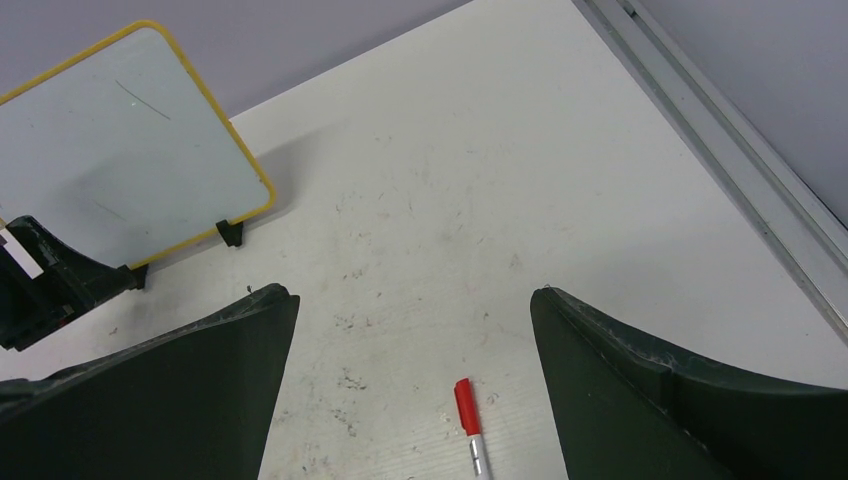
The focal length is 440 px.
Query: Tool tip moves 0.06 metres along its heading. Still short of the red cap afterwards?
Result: No
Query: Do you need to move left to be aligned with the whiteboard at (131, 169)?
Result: Yes
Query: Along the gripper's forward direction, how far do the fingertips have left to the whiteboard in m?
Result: Approximately 0.272 metres
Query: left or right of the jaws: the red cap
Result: Right
